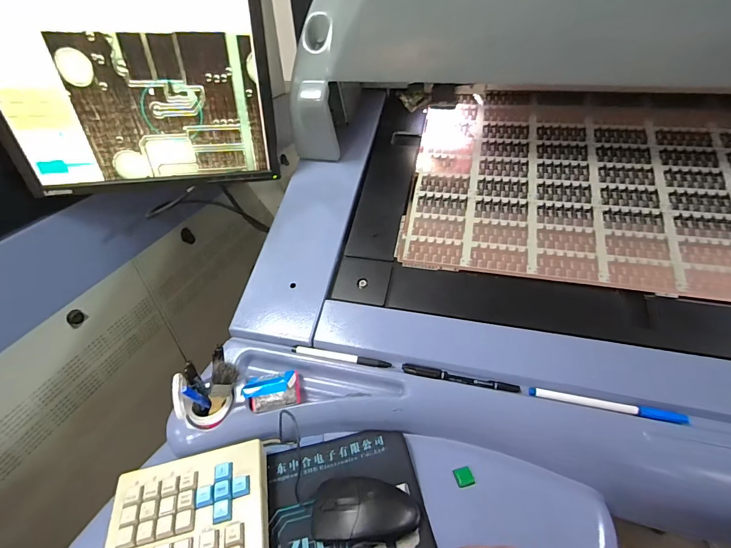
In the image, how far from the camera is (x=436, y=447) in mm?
464

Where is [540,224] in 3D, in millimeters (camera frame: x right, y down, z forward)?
(257, -73, 541)

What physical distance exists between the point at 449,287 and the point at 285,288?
9.31 inches

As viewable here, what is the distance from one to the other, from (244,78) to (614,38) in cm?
83.1

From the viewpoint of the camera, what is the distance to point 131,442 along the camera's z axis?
0.92 meters

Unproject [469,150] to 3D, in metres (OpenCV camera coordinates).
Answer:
(0.180, -0.213, 0.637)

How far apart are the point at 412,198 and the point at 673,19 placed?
668 mm

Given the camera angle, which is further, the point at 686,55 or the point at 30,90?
the point at 686,55

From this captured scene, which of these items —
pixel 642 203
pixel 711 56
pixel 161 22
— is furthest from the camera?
pixel 711 56

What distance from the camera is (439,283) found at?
0.52 meters

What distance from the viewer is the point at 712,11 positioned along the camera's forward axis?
67.1 cm

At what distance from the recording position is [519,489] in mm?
438

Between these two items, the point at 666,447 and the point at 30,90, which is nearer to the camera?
the point at 666,447

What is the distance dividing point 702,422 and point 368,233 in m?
0.46

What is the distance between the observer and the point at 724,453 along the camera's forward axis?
397 millimetres

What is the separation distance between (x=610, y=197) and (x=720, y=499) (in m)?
0.39

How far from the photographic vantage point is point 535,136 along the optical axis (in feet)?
2.07

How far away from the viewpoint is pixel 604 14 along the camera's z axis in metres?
0.81

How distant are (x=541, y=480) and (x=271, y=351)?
36.8cm

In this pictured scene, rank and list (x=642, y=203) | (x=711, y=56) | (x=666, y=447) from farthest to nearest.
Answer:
(x=711, y=56) → (x=642, y=203) → (x=666, y=447)

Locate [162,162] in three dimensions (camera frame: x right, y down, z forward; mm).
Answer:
(-324, -177, 588)

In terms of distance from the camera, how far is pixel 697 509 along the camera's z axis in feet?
1.35

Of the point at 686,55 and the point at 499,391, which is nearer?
the point at 499,391
